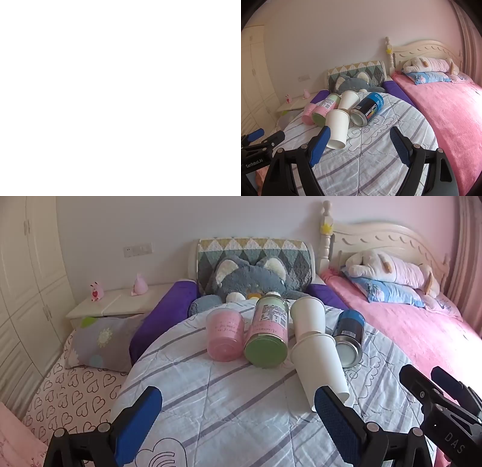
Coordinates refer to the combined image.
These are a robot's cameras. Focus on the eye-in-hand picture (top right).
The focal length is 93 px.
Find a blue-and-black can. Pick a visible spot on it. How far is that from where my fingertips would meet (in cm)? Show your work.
Where the fingertips would meet: pixel (360, 129), depth ≈ 12.9 cm
Blue-and-black can: pixel (367, 108), depth ≈ 25.6 cm
Ahead = object depth − fingertip depth = 25.6 − 12.9 = 12.7 cm
Right of the fingertips ≈ 2.1 cm
Down from the fingertips ≈ -2.2 cm
Total distance = √(ahead² + right² + down²) = √(12.7² + 2.1² + (-2.2)²) = 13.1 cm
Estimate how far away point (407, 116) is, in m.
0.267
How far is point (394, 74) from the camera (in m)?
1.099
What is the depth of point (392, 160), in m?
0.159
